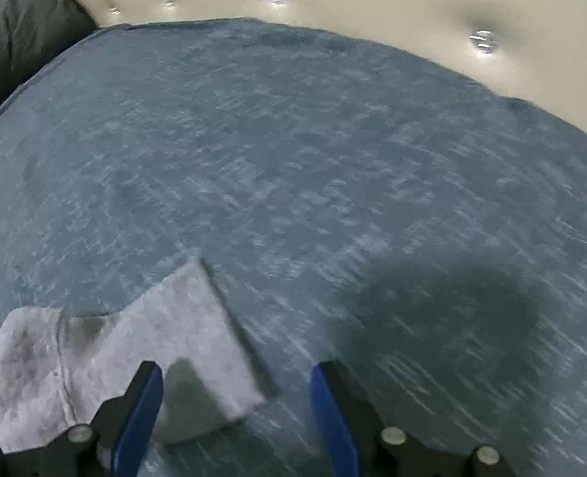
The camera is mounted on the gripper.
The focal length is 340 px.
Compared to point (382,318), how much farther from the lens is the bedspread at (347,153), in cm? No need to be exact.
5 centimetres
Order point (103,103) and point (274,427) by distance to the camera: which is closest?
Point (274,427)
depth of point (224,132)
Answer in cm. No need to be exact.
21 centimetres
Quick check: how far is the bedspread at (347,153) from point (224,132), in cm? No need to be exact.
8 centimetres
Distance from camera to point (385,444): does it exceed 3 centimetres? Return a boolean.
True
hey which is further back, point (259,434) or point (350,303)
Point (350,303)
